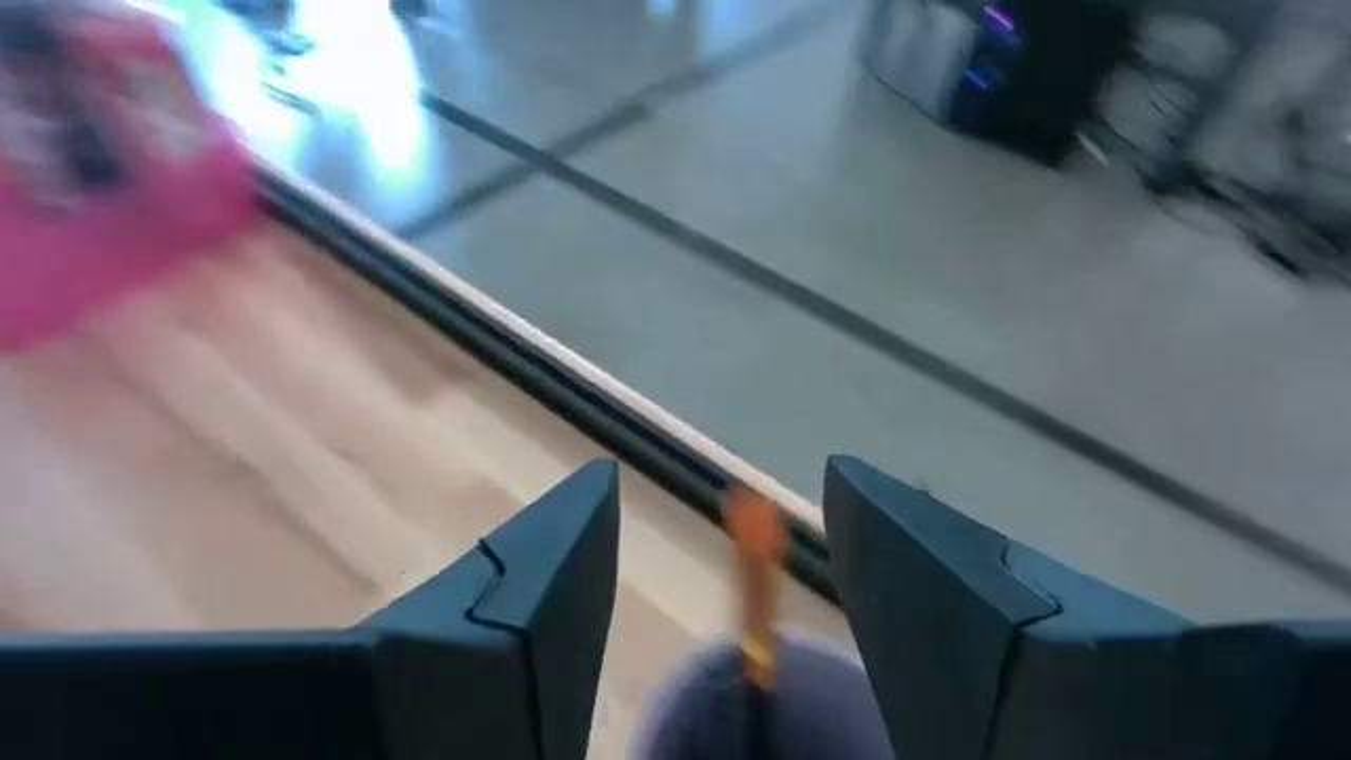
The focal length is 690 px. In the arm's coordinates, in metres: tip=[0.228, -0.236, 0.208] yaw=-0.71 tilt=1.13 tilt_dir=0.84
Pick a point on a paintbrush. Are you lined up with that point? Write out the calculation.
Paintbrush: at (752, 518)
Going straight down, the gripper lands at: (697, 688)
Gap right in the image ≈ 0.010 m
Gap up in the image ≈ 0.025 m
Image right, in the arm's axes = (cos(yaw), sin(yaw)) = (cos(-0.71), sin(-0.71)) = (0.758, -0.652)
Image up, in the arm's axes = (-sin(yaw), cos(yaw)) = (0.652, 0.758)
Move = gap right × image right + gap up × image up = 0.010 × (0.758, -0.652) + 0.025 × (0.652, 0.758) = (0.024, 0.012) m
Target = tip + move = (0.228, -0.236) + (0.024, 0.012) = (0.252, -0.224) m
Distance to move = √(0.024² + 0.012²) = 0.027 m
Lined up (within 0.02 m)? 0.027 ≥ 0.02, so no
